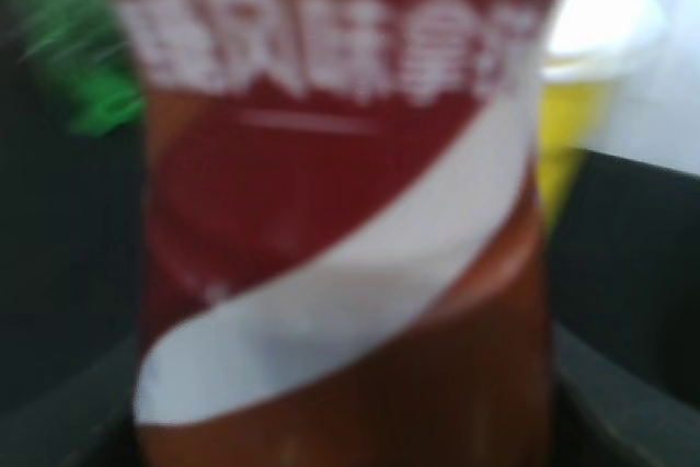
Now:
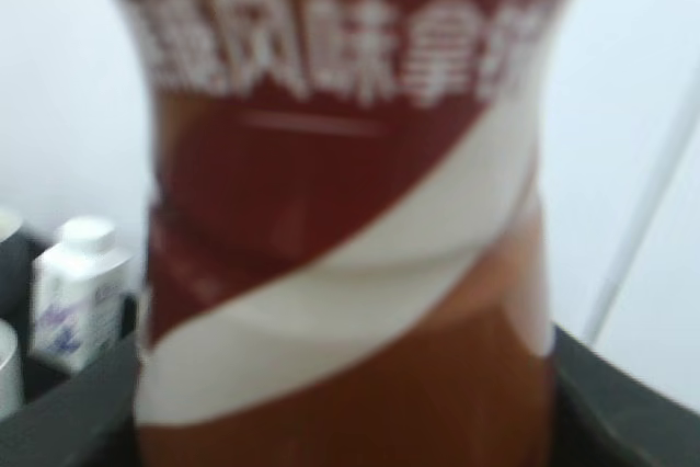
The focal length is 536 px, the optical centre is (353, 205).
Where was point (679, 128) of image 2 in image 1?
out of view
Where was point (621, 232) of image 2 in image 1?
out of view
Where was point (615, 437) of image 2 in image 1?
on the gripper
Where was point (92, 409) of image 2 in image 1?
on the gripper
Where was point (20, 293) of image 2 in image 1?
out of view
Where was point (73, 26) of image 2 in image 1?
out of view
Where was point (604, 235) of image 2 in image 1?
out of view
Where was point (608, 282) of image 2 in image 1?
out of view
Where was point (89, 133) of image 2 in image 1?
out of view
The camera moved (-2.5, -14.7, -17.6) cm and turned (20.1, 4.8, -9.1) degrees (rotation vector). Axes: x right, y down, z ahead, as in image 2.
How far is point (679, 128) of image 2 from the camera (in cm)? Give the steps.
Match in image 1: out of view, so can't triangulate
Depth ≈ 40.5 cm
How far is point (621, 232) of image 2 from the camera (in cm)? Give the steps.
Match in image 1: out of view, so can't triangulate
Depth ≈ 44.6 cm
